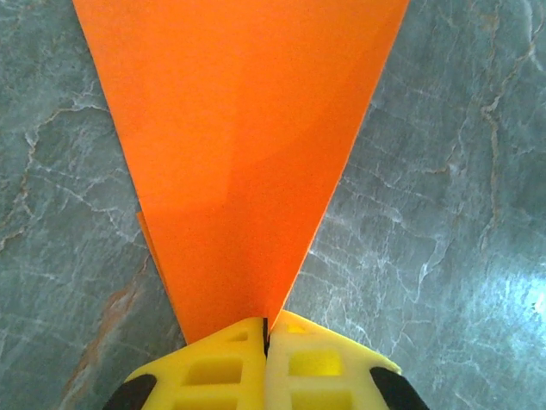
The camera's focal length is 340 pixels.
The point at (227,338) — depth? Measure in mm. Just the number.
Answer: 76
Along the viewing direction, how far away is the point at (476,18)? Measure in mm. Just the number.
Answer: 155
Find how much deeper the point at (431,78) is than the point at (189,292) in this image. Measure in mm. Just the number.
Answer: 47
